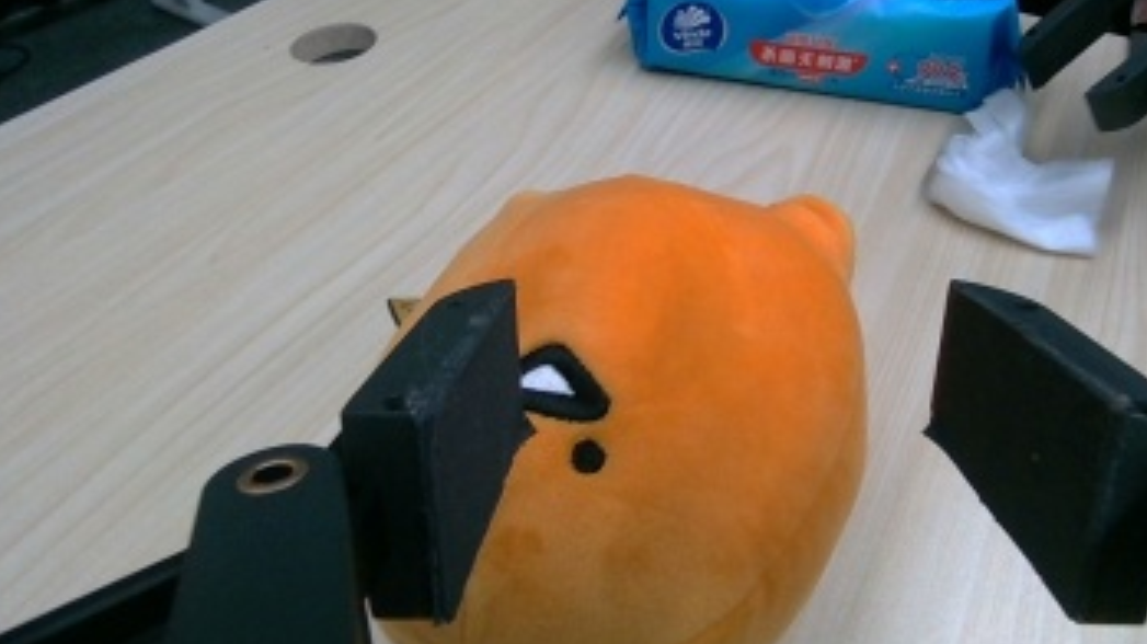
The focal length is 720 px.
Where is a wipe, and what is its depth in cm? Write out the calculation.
Pixel: (1036, 202)
Edges: (956, 135), (1095, 222)
Size in the image = sqrt((1095 - 956)^2 + (222 - 135)^2) = 164 px
True size ≈ 7.1 cm
Distance = focal length * true size / size in the image = 720 * 7.1 / 164 = 31.2 cm
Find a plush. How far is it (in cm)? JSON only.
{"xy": [685, 478], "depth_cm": 13.2}
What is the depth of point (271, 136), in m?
0.363
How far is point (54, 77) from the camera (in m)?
1.596
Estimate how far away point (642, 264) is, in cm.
15.1
